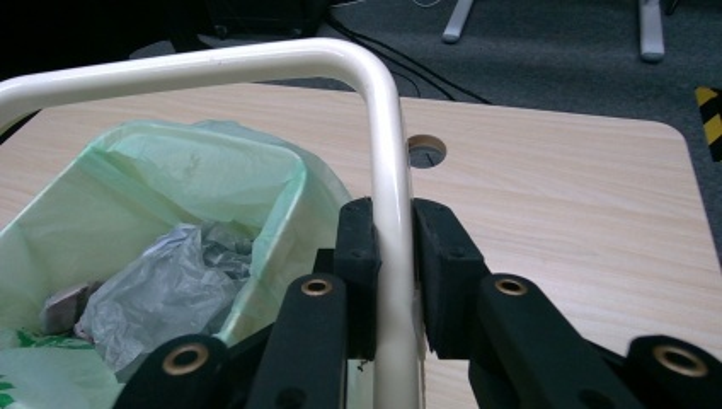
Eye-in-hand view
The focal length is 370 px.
How far off is the bag seen at (x=194, y=183) from whoever took this picture?
a: 7.9 cm b: 22.2 cm c: 13.2 cm
b
How far off is the white tube seen at (x=387, y=212) from whoever took this picture?
a: 17.2 cm b: 9.2 cm
b
How far off is the spot at pixel (x=436, y=126) from whoever took this picture?
a: 82.1 cm b: 161.8 cm c: 41.7 cm d: 318.8 cm
c
How far off is the spot at pixel (x=460, y=314) from whoever took this picture?
a: 16.5 cm b: 7.6 cm
b
How far off is the spot at pixel (x=131, y=34) from whoever took this picture?
a: 242.2 cm b: 644.4 cm c: 395.0 cm d: 148.5 cm
d
